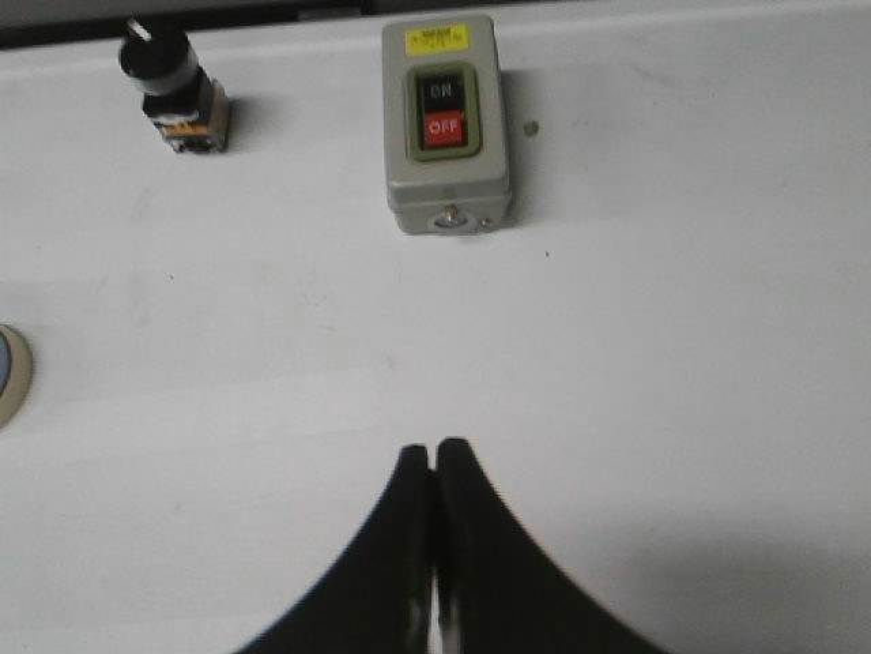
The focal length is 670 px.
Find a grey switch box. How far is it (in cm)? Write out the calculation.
Pixel: (445, 150)
Edge pixels: (384, 131), (504, 121)
Apparent span = √((504 - 384)² + (131 - 121)²) = 120 px
True span ≈ 5.6 cm
Distance = focal length × true span / apparent span = 670 × 5.6 / 120 = 31.3 cm
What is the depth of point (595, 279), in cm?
33.1
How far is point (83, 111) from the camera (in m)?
0.391
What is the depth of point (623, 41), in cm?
38.4
